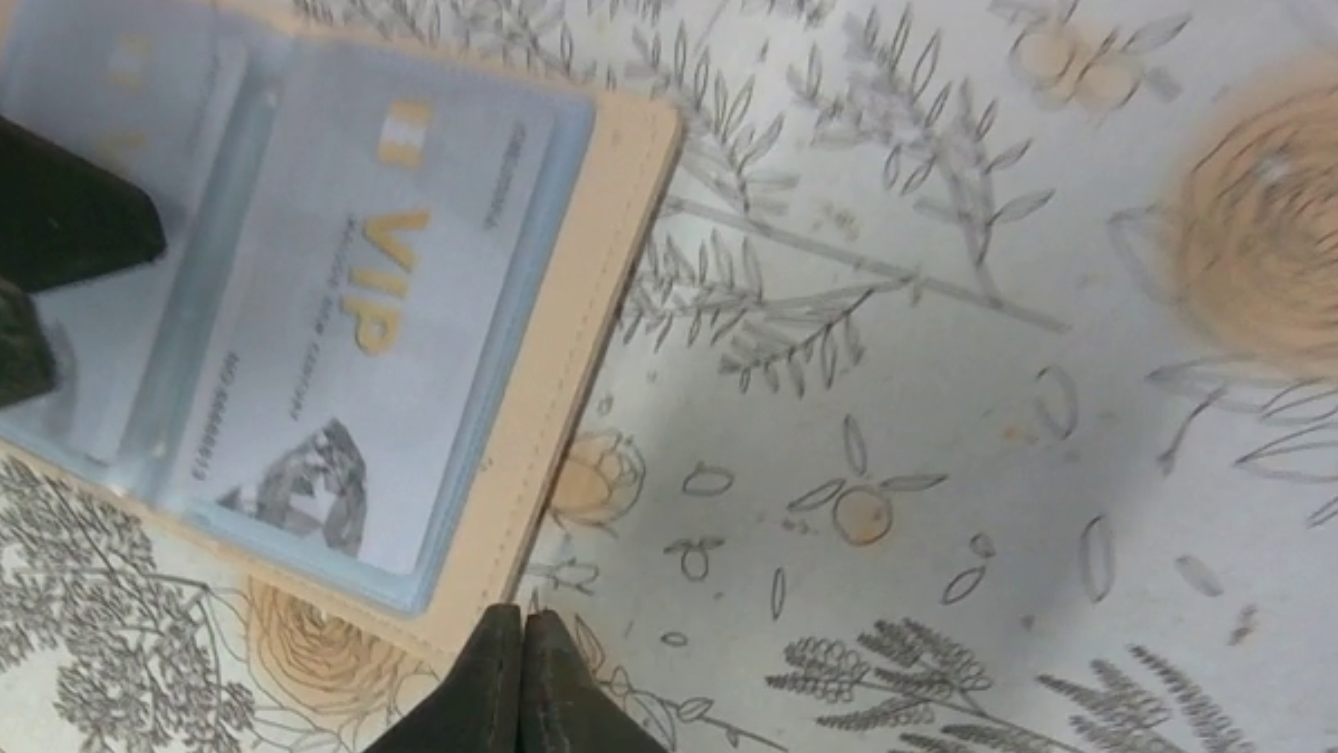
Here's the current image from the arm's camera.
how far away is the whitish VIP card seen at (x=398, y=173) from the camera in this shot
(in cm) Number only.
17.4
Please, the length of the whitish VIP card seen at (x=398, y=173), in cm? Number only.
8.9
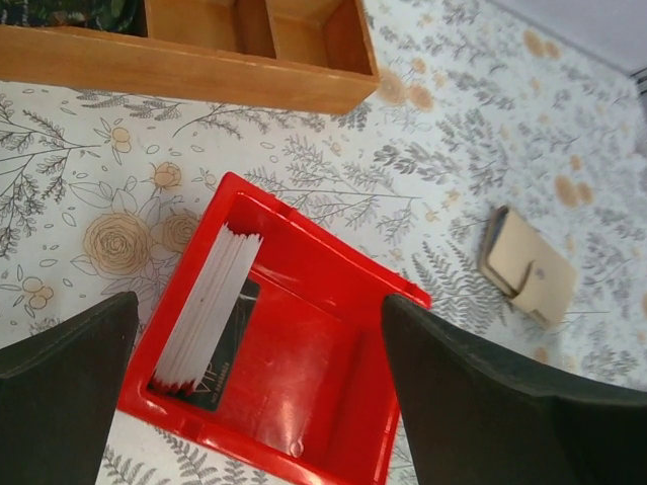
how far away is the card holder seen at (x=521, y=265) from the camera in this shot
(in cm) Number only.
39.8
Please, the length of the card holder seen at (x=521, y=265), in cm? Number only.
11.0
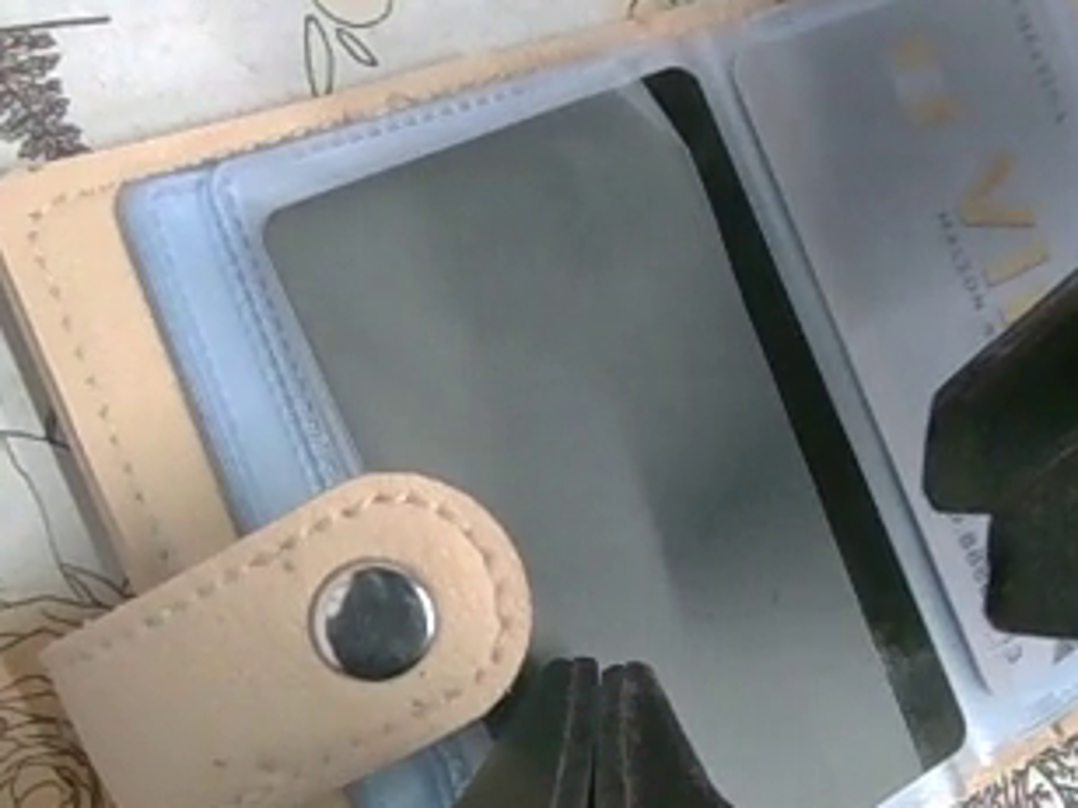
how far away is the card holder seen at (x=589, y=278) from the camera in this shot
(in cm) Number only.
16.9
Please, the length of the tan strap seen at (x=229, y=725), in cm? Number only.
4.2
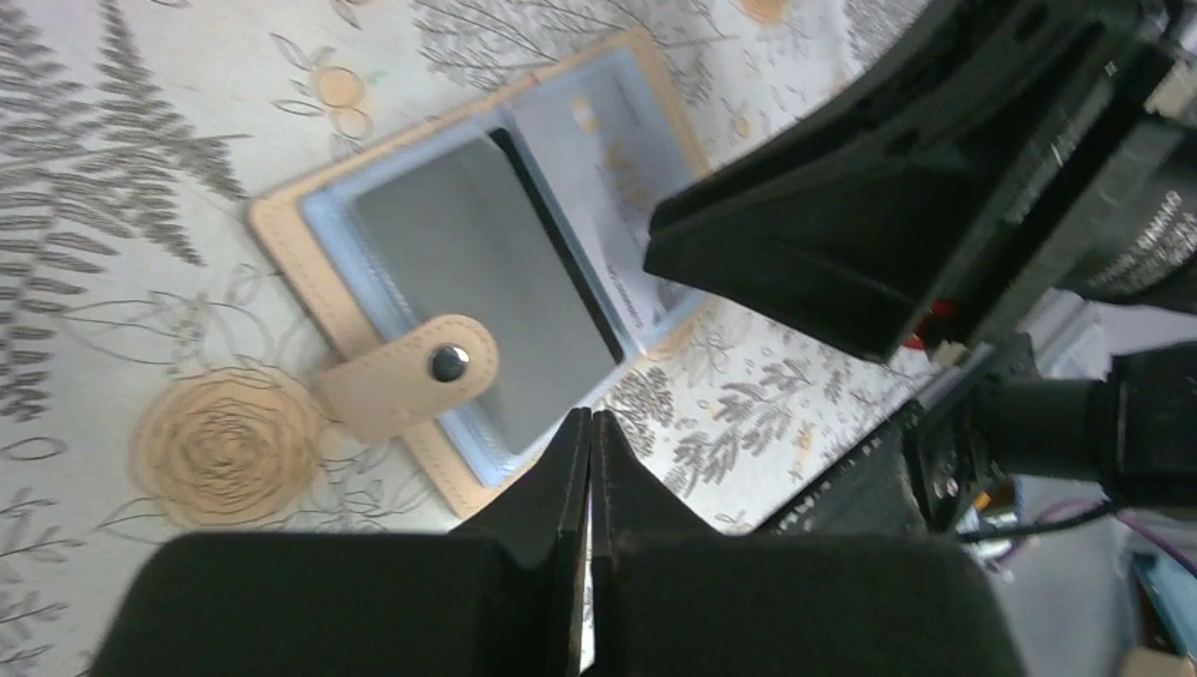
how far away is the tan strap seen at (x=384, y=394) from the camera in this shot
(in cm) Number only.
15.4
